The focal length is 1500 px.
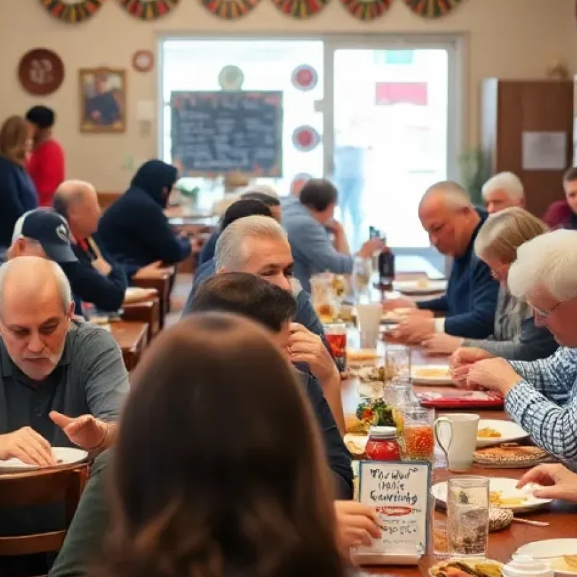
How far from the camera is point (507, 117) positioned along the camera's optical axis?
473 inches

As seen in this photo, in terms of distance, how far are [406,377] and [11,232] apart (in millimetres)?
6374

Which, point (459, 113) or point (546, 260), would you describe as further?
point (459, 113)

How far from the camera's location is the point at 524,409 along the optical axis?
399 centimetres

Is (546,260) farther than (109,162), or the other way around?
(109,162)

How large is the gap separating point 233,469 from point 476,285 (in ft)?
16.9

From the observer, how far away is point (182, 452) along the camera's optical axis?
144cm

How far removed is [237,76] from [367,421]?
29.5 feet

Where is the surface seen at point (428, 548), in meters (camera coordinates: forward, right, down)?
(2.99, 0.28, 0.51)

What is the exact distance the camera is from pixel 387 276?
790 centimetres

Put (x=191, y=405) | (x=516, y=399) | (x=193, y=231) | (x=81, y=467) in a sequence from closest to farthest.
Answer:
(x=191, y=405) → (x=81, y=467) → (x=516, y=399) → (x=193, y=231)

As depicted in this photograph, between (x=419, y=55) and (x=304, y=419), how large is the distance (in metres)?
11.6

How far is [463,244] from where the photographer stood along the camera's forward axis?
6.99m

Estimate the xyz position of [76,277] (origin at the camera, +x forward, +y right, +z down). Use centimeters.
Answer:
(652, -93, -5)

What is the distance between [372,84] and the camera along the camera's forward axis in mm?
12874

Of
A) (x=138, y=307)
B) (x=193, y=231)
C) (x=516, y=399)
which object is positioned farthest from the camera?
(x=193, y=231)

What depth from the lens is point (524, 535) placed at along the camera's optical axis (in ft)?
10.3

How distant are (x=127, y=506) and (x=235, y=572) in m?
0.13

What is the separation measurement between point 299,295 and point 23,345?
0.96 meters

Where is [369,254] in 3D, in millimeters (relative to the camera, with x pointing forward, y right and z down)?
(8177, 440, -183)

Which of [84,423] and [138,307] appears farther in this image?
[138,307]

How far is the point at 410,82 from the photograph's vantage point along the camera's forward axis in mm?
12881

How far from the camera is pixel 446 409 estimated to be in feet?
15.1
